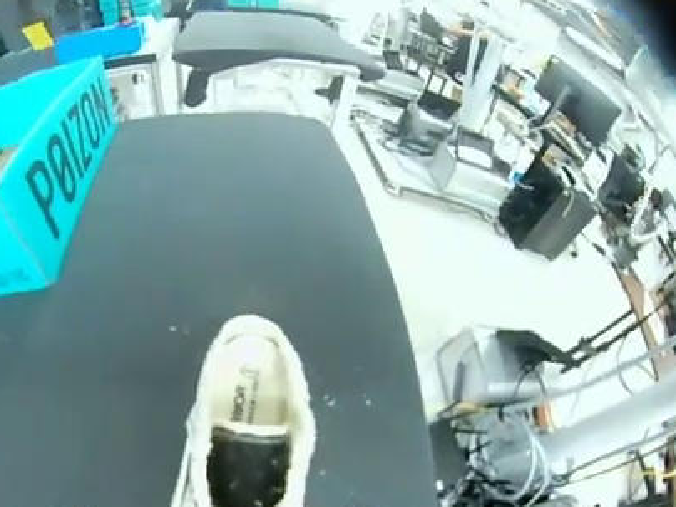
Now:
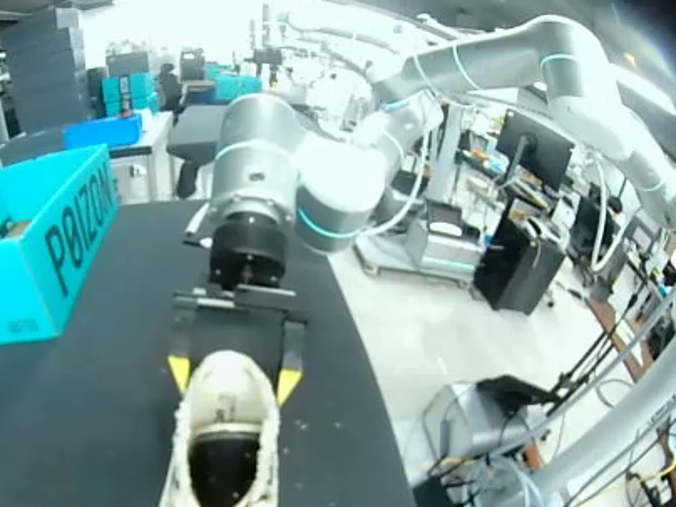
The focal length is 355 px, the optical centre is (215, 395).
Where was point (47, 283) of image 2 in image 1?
[33, 229]
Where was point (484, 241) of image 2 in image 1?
[513, 178]
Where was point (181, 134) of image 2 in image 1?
[189, 41]
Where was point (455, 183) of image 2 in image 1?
[489, 114]
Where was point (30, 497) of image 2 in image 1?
[33, 481]
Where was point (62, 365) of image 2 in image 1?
[57, 321]
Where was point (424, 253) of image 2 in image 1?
[450, 180]
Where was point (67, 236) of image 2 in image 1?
[55, 169]
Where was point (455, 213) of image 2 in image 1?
[487, 144]
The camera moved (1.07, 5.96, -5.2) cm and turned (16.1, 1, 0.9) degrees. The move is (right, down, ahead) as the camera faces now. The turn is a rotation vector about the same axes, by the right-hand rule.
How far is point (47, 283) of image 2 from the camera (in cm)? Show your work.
Match in image 1: (33, 229)
Lens distortion: too large to triangulate
Estimated depth: about 39.1 cm
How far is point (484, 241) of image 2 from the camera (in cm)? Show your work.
Match in image 1: (513, 178)
Lens distortion: too large to triangulate
Estimated depth: about 151.1 cm
